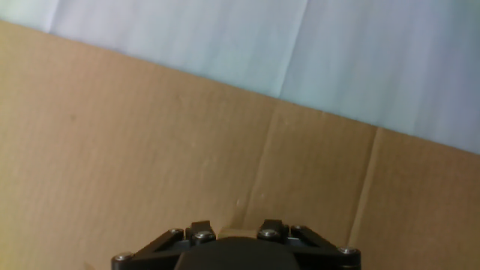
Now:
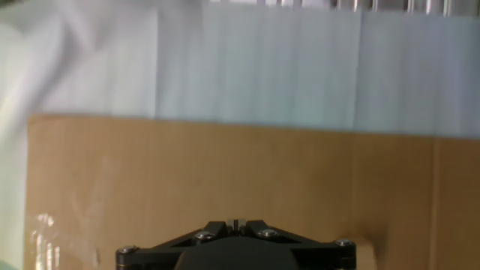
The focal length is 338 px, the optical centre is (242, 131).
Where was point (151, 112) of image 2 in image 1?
[46, 26]
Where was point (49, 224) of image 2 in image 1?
out of view
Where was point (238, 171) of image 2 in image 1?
[127, 115]
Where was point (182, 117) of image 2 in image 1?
[80, 39]
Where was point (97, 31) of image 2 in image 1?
out of view
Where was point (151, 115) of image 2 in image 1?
[47, 28]
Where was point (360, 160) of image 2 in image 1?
[278, 135]
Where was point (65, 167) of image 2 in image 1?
out of view
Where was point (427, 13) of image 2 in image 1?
out of view
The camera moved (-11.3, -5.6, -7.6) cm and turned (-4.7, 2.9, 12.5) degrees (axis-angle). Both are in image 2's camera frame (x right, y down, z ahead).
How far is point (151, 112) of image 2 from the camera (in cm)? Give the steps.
Same point in image 1: (46, 26)
Lens distortion: small
With the camera's turn undone = (46, 26) rotated by (4.7, -2.9, -12.5) degrees = (-5, 41)
Parallax in x = -5 - 151 = -156 px
Pixels from centre = -5 - 242 = -247 px
Depth = (focal length · move right - pixels from centre · move ahead) / parallax = (338 · (-11.3) - (-247) · (-7.6)) / (-156) = (-3819.4 - 1877.2) / (-156) = -5696.6 / (-156) = 36.5 cm
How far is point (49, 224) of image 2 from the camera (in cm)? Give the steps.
Same point in image 1: out of view, so can't triangulate
Depth ≈ 36.3 cm
